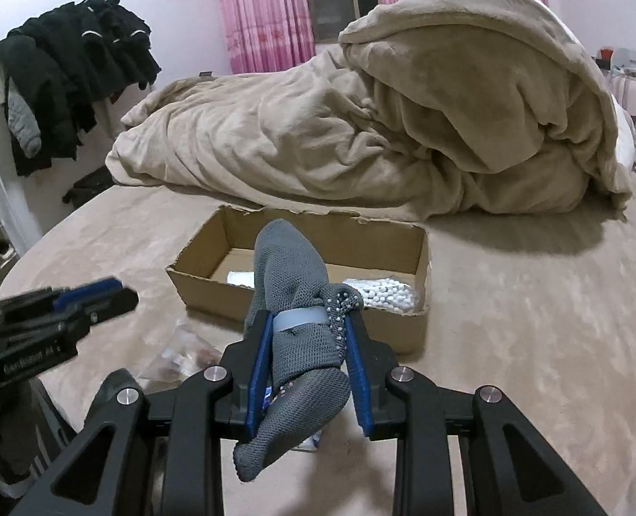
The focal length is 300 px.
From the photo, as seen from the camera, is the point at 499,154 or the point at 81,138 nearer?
the point at 499,154

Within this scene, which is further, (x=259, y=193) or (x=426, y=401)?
(x=259, y=193)

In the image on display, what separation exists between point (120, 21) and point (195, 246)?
180.6cm

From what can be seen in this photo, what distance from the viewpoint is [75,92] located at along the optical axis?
0.970m

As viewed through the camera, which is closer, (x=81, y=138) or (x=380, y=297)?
(x=380, y=297)

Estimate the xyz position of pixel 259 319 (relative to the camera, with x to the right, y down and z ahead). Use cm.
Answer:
(-2.2, 2.4, 11.2)

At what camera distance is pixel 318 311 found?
0.379ft

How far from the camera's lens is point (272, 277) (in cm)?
12.5

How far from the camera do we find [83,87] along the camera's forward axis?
99.4 cm

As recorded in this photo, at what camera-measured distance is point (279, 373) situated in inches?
3.94

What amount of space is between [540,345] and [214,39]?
3.263 metres

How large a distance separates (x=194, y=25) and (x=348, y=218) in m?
2.897

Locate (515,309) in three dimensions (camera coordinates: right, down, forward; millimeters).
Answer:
(222, 61, 276)

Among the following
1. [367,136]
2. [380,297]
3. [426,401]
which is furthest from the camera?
[367,136]

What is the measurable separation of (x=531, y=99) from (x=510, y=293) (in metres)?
0.229

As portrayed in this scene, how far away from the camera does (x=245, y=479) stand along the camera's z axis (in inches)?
2.84

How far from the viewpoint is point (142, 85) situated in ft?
4.642

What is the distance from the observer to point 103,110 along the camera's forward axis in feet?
4.166

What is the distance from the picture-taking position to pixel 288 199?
489 millimetres

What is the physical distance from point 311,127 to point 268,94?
17.9cm

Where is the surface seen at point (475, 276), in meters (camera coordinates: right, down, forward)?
(0.192, 0.024, 0.326)

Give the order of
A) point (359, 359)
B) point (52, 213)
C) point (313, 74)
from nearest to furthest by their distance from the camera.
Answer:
point (359, 359)
point (313, 74)
point (52, 213)

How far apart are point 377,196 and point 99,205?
70.7cm
